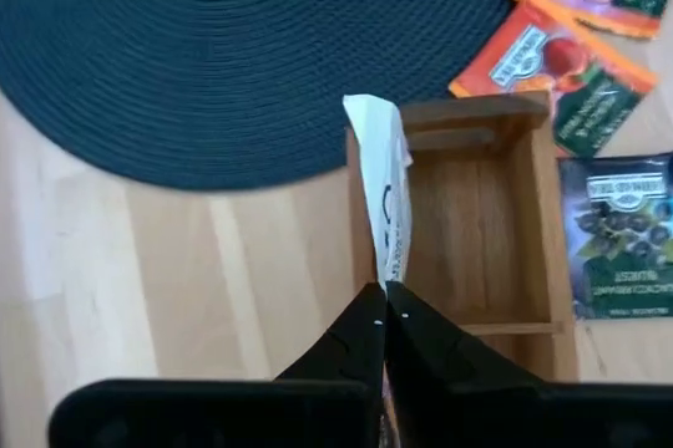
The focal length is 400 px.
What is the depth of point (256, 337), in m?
0.210
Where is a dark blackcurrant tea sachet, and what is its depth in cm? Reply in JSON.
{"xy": [638, 268], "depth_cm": 18.1}
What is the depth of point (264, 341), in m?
0.209
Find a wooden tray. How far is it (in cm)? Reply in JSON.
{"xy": [489, 263], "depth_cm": 19.0}
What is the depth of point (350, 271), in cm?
20.6
